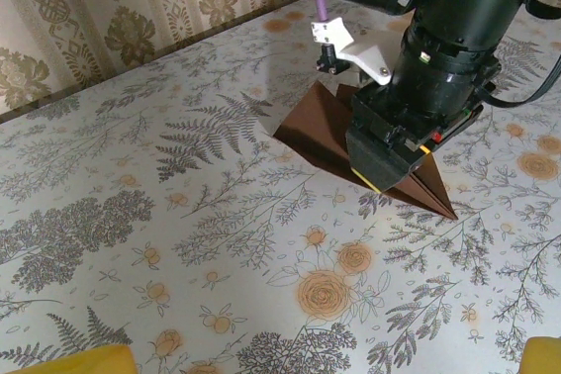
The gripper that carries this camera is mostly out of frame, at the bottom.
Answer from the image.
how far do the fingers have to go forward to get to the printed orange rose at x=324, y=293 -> Looks like 17.3 cm.
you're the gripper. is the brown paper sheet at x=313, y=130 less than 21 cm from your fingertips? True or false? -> false
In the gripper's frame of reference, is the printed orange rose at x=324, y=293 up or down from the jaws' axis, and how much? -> Move 10.8 cm down.
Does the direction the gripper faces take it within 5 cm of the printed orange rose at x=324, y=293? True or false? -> false
